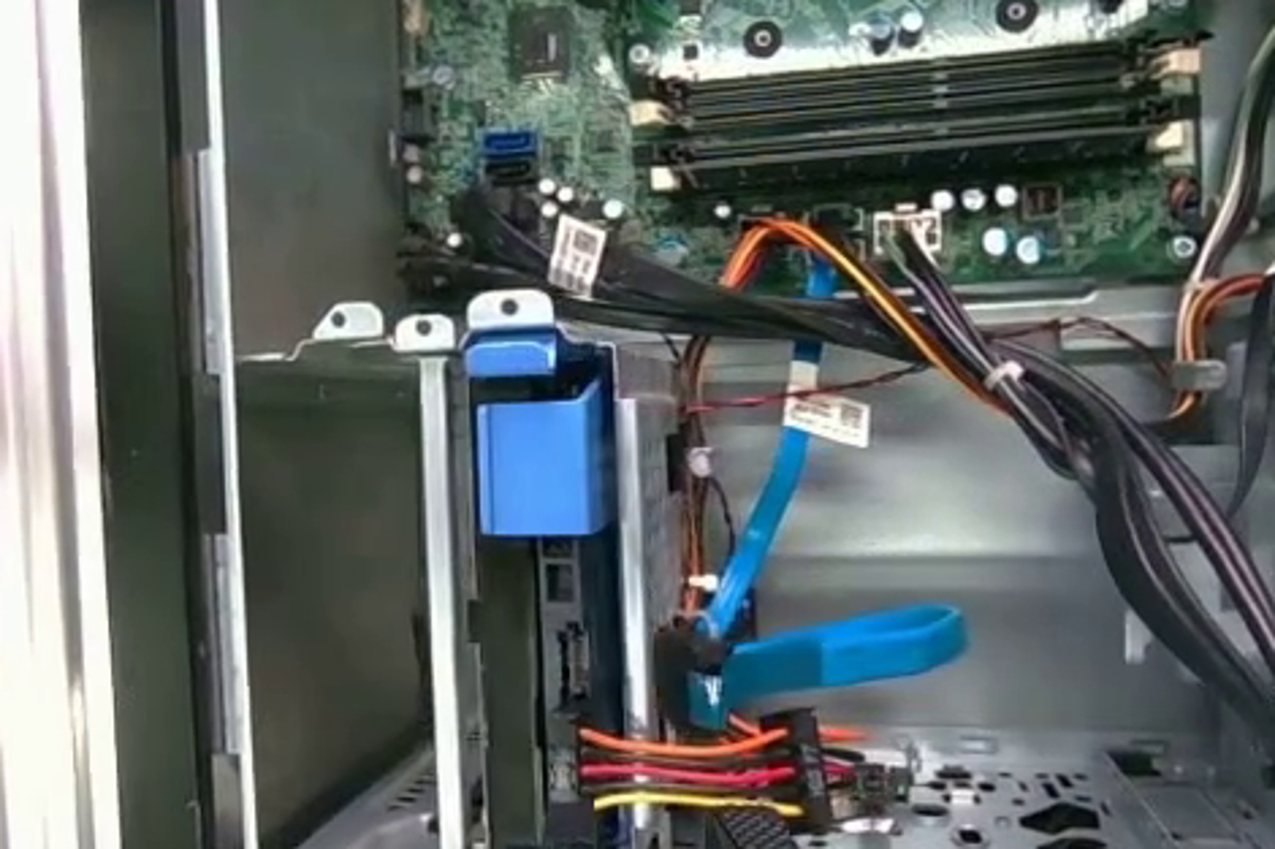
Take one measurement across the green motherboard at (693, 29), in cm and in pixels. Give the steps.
Physical size ≈ 24.4 cm
Edges: (405, 29), (1197, 29)
Size in the image = 1197 - 405 = 792 px
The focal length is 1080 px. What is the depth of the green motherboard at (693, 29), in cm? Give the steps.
Distance = focal length * physical size / size in the image = 1080 * 24.4 / 792 = 33.3 cm
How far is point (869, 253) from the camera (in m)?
0.322
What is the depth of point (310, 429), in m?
0.297
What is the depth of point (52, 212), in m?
0.419
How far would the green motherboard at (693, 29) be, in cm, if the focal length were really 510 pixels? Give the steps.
Distance = focal length * physical size / size in the image = 510 * 24.4 / 792 = 15.7 cm
